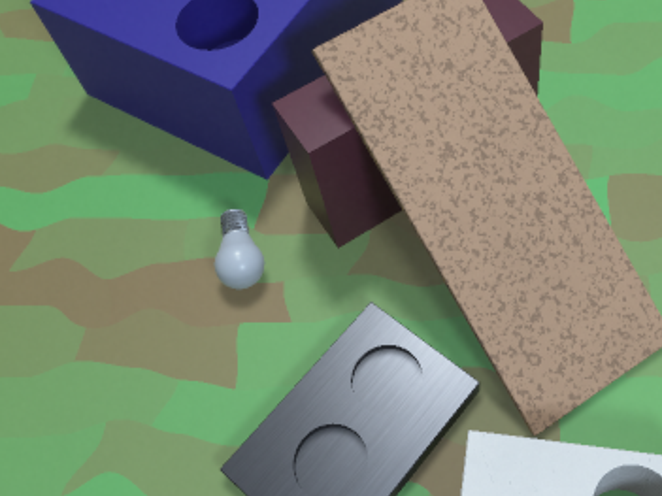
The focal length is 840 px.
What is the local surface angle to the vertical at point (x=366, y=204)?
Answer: ~0 deg
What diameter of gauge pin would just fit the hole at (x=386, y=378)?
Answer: ~3.3 centimeters
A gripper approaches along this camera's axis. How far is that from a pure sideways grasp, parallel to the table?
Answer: ~59 deg
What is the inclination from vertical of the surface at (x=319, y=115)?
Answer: ~90 deg
